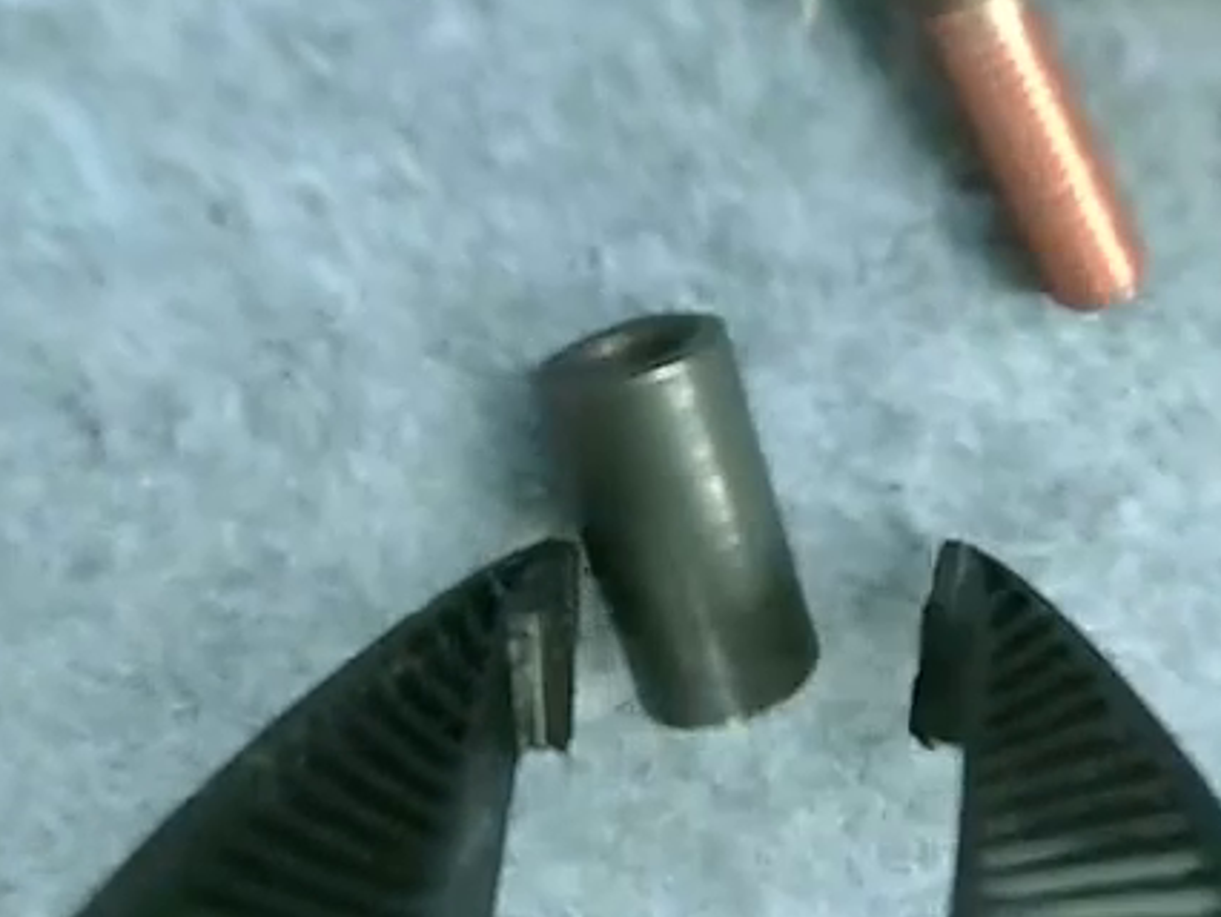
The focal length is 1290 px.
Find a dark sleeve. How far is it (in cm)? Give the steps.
Position in the image: (680, 520)
Opposite edges: (616, 323), (732, 719)
Size in pixels = √((732 − 616)² + (719 − 323)²) = 413 px
Real size ≈ 3.6 cm
Depth = focal length × real size / size in pixels = 1290 × 3.6 / 413 = 11.2 cm
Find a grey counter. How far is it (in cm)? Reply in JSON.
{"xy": [84, 84], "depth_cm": 11.4}
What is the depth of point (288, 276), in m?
0.119
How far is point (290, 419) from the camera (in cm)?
12.3
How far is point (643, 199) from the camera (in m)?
0.117
